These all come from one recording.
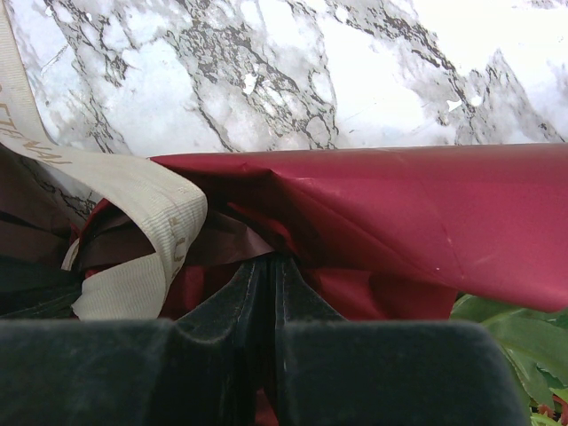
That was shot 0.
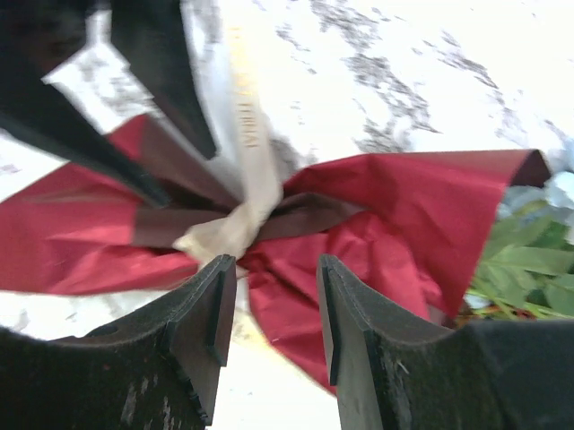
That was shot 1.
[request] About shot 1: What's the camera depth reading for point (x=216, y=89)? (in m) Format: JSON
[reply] {"answer_m": 0.297}
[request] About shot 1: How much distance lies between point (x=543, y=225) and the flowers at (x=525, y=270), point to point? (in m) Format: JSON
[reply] {"answer_m": 0.028}
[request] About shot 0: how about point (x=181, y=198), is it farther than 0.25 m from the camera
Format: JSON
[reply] {"answer": false}
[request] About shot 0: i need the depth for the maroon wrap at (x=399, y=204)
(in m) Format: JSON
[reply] {"answer_m": 0.094}
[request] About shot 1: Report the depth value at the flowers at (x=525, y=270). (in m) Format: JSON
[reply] {"answer_m": 0.200}
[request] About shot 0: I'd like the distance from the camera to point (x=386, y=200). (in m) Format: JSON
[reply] {"answer_m": 0.095}
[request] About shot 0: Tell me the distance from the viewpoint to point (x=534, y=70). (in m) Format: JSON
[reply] {"answer_m": 0.142}
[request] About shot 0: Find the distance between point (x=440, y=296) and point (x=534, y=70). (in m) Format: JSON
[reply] {"answer_m": 0.107}
